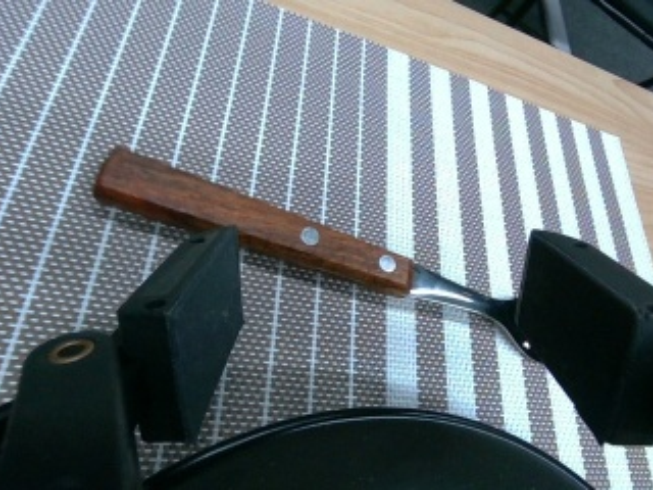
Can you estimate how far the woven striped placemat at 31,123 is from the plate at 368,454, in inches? 5.2 in.
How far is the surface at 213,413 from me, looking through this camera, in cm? 11.8 cm.
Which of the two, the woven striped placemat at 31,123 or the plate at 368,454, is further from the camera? The woven striped placemat.
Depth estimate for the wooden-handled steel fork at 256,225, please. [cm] 13.3 cm.
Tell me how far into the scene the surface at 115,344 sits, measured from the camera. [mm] 68 mm.
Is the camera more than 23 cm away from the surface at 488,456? No.
